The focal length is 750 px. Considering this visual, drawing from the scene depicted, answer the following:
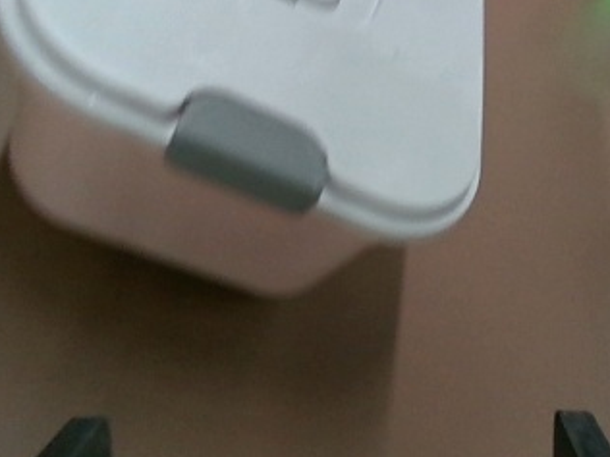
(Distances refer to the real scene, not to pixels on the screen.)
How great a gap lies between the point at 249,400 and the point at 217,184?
163mm

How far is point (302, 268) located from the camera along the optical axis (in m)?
0.409

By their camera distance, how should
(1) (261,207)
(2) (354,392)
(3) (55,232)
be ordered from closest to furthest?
(1) (261,207) → (3) (55,232) → (2) (354,392)

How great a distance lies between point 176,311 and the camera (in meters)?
0.432

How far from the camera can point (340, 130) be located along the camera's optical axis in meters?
0.330

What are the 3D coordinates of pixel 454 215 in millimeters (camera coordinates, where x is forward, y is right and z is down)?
(348, 70, -6)

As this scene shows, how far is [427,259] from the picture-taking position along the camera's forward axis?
20.91 inches

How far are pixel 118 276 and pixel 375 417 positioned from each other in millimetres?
170

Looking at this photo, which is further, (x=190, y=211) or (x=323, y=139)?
(x=190, y=211)

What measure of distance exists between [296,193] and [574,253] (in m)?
0.375

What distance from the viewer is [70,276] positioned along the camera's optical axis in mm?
415

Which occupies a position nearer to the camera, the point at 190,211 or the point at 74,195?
the point at 190,211

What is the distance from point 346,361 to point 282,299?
0.176 ft

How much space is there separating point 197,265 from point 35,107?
134 mm

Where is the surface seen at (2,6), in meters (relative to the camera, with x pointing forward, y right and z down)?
(0.293, -0.116, -0.086)

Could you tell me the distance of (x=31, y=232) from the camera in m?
0.417

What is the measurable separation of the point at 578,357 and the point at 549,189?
0.153 metres

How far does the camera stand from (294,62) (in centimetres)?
33.6

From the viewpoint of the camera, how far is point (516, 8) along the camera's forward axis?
0.756 m

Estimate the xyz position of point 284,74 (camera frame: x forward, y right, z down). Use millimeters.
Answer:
(331, -9, -69)

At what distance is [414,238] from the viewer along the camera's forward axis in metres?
0.337

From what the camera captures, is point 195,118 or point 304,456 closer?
point 195,118

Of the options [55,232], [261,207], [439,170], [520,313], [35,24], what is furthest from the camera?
[520,313]
